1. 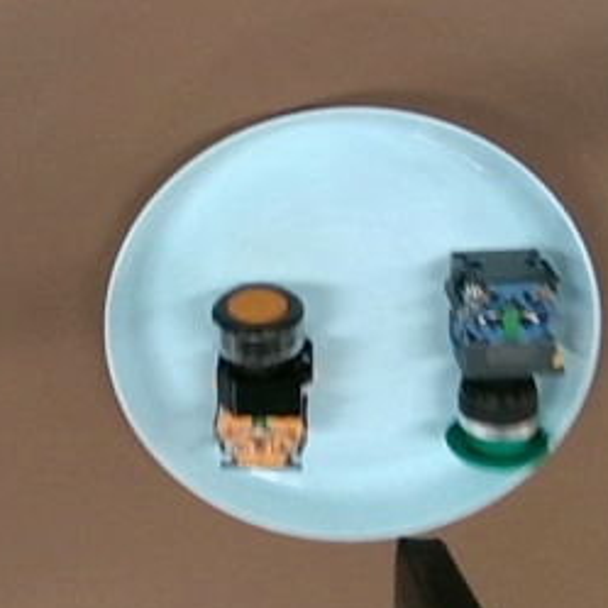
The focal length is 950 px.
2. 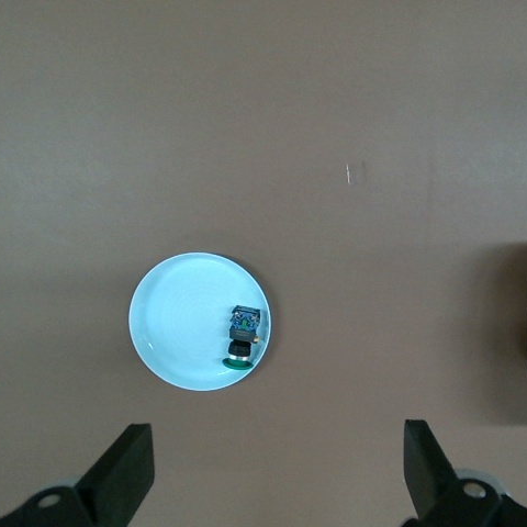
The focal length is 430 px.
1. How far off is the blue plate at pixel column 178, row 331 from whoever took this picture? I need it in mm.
569 mm
